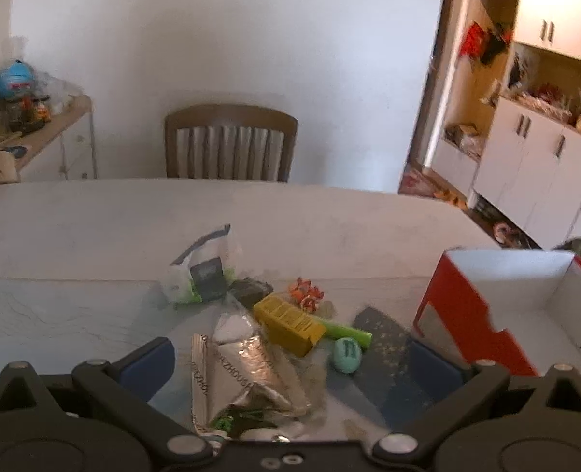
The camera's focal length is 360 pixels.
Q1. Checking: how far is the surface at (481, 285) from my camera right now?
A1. Its depth is about 41.0 cm.

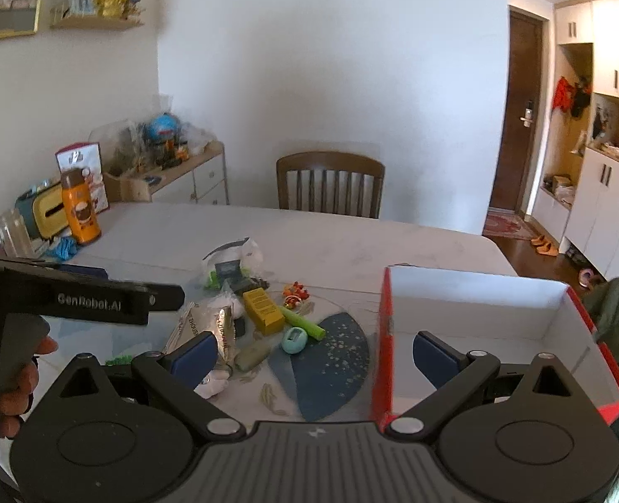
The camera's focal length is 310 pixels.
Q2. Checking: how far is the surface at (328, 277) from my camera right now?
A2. Its depth is about 54.2 cm.

